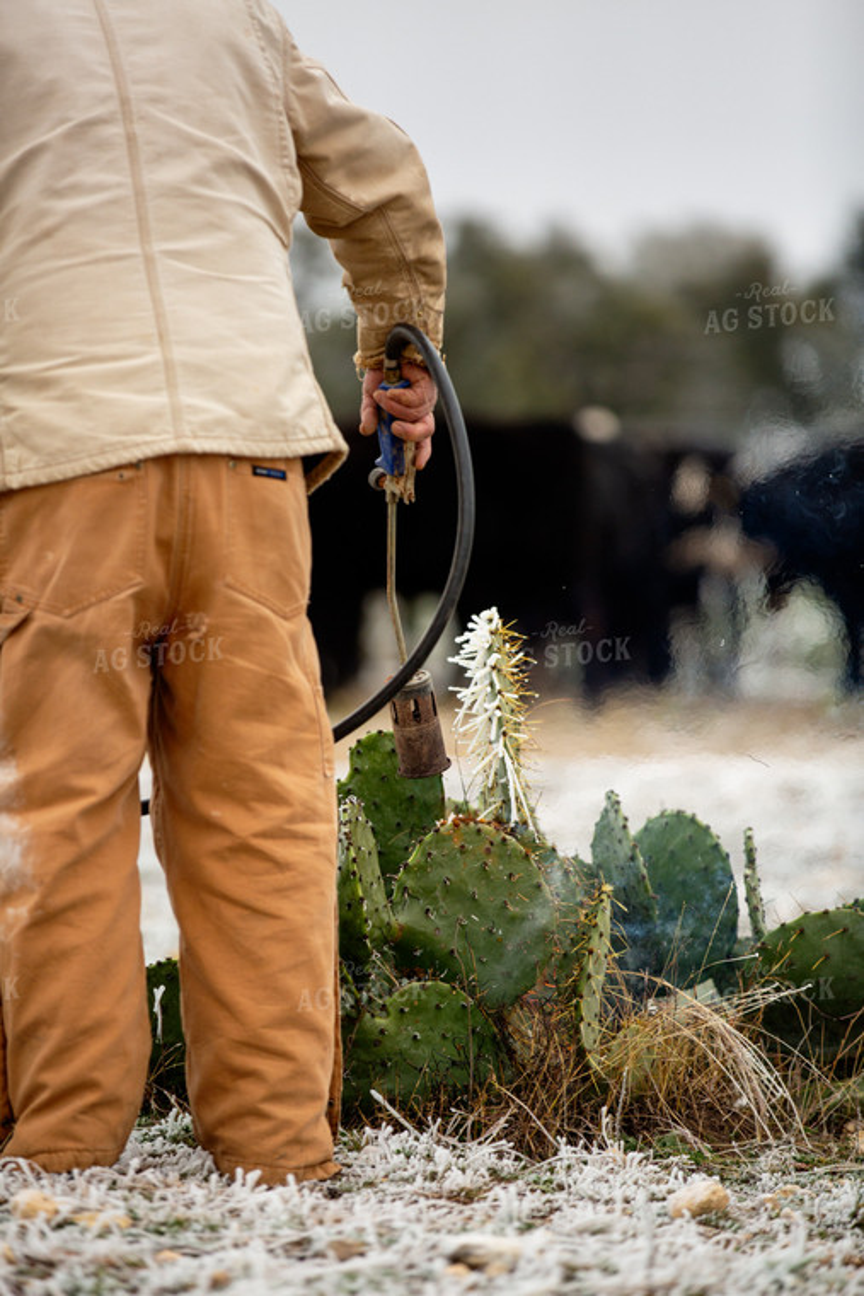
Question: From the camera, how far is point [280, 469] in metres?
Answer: 1.95

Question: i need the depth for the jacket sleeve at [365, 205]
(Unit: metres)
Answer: 2.10

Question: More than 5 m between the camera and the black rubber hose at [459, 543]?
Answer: nope

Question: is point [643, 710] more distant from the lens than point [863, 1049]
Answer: yep

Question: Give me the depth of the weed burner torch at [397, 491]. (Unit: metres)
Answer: 2.29

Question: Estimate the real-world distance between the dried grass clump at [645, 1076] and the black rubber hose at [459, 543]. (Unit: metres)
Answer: 0.64

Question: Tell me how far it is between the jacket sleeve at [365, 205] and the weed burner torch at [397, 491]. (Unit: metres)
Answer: 0.35

